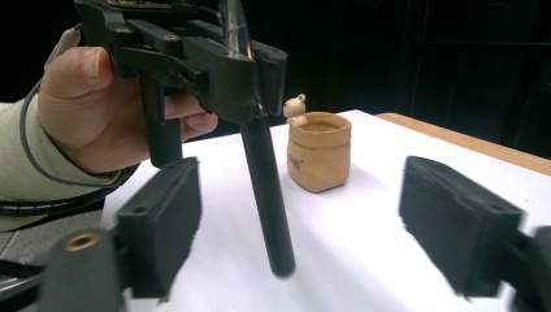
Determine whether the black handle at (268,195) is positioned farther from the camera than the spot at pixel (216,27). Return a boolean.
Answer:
False
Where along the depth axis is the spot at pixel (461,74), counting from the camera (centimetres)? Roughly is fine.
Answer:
About 126 cm.
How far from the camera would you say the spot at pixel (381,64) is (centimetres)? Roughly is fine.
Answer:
About 137 cm.
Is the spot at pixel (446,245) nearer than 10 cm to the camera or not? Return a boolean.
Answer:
True
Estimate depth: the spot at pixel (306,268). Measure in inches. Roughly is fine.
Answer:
About 9 in.
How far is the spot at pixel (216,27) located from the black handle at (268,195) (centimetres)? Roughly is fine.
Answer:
About 11 cm.
